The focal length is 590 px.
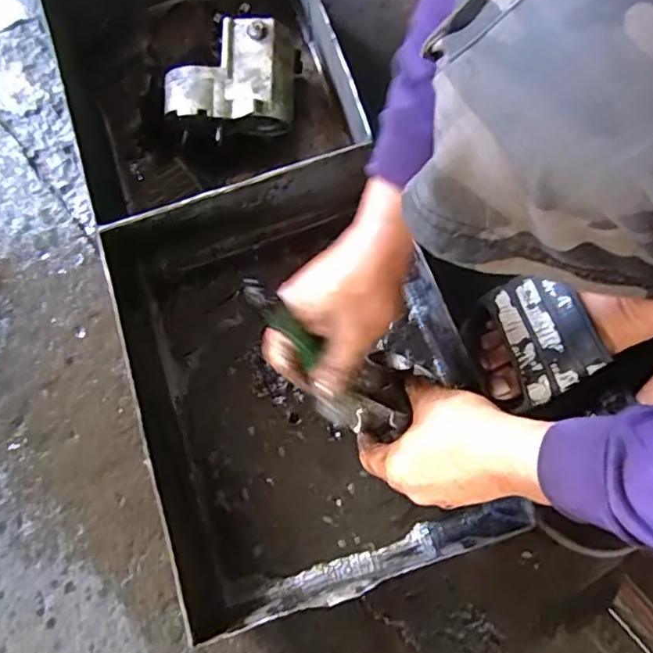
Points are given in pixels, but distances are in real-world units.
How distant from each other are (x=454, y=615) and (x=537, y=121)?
1.653ft

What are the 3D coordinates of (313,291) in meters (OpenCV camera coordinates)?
(-0.009, -0.027, 0.424)

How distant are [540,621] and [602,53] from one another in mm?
535

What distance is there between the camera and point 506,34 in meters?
0.208

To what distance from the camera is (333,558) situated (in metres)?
0.564

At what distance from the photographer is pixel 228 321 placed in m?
0.614

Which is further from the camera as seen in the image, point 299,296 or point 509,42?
point 299,296

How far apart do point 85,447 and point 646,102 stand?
1.873 feet

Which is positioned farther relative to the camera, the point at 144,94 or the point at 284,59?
the point at 144,94

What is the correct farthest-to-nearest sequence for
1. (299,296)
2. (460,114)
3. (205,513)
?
(205,513) → (299,296) → (460,114)

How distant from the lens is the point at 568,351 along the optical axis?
0.558 m

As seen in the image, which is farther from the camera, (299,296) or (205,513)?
(205,513)

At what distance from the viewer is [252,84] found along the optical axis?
586 mm

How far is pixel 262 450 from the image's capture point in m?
0.586

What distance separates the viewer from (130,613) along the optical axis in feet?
1.881

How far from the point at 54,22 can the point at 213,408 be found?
1.513ft

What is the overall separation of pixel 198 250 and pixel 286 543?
0.982ft

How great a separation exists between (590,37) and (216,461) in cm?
49.3

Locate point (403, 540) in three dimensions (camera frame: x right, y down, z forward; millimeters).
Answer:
(71, 193, 565)

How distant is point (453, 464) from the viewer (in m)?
0.424

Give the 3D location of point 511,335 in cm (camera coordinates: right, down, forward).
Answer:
(17.8, 0.6, 57.1)

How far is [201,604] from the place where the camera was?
0.543 meters

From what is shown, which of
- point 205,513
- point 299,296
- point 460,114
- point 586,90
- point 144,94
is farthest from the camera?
point 144,94
